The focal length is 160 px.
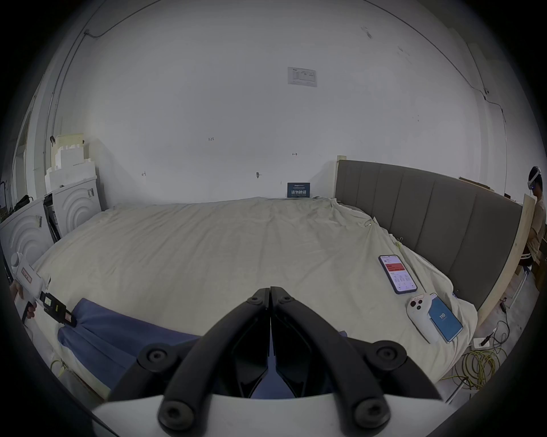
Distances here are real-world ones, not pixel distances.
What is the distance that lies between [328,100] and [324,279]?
4.082ft

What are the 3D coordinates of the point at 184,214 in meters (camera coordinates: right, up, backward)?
(-0.512, 0.025, -0.840)

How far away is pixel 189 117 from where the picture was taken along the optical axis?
0.941 m

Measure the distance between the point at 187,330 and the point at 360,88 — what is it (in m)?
1.728

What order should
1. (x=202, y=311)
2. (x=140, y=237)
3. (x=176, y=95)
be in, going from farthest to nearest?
(x=176, y=95) → (x=140, y=237) → (x=202, y=311)

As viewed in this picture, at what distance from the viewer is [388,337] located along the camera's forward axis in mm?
213

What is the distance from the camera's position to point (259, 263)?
46.4 centimetres

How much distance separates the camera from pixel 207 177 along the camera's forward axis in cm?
112.0

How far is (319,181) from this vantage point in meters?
1.202

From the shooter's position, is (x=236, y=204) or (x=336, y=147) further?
(x=336, y=147)

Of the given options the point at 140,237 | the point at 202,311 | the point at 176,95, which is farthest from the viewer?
the point at 176,95

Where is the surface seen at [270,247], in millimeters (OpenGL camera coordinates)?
(-12, -97, -541)

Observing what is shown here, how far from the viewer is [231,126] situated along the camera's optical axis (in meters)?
1.003

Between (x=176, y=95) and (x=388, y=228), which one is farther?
(x=176, y=95)

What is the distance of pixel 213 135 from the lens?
1.014 meters

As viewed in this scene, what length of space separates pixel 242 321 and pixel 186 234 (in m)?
0.653

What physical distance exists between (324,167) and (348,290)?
1.013m

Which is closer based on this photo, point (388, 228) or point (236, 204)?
point (388, 228)

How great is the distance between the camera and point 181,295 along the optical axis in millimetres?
329

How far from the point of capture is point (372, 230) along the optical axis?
0.585 metres

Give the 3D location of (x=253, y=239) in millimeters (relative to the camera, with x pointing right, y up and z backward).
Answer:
(-73, -78, -592)

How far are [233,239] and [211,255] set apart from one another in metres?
0.115

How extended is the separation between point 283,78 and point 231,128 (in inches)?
21.65
